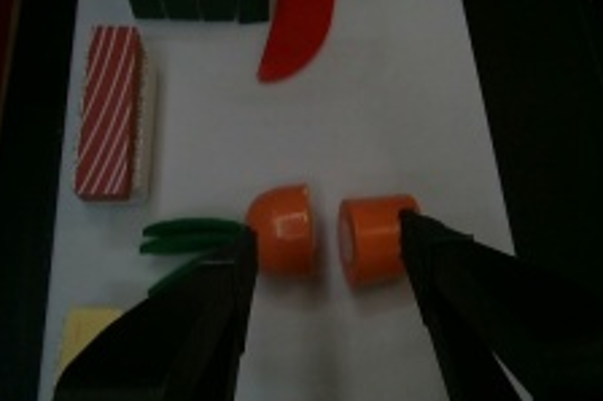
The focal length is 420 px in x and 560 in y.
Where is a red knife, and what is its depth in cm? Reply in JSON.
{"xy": [302, 20], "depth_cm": 29.2}
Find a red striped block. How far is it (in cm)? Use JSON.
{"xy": [111, 103], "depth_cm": 22.3}
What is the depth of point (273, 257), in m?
0.216
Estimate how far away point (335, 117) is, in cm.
27.5
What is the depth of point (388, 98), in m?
0.284
